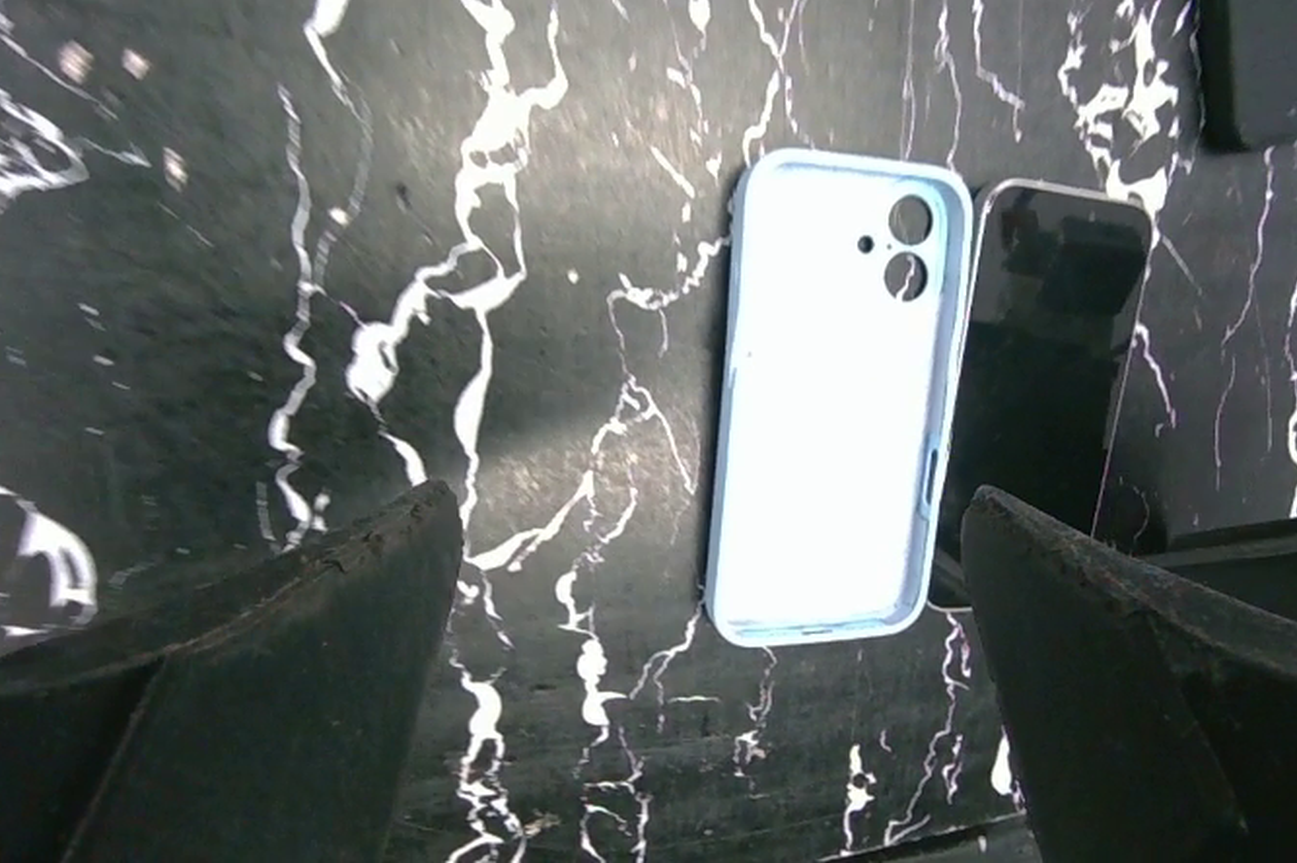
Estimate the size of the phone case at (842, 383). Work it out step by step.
Physical span ≈ 15.3 cm
Edge pixels: (823, 639), (859, 156)
Span in the image = √((859 − 823)² + (639 − 156)²) = 484 px
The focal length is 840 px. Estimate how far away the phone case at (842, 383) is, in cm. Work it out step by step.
Depth = focal length × physical span ÷ span in the image = 840 × 15.3 ÷ 484 = 26.6 cm
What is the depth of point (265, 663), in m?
0.087
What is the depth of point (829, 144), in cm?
25.4
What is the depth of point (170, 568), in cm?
21.4
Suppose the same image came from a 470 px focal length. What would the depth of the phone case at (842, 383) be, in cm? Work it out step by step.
Depth = focal length × physical span ÷ span in the image = 470 × 15.3 ÷ 484 = 14.9 cm
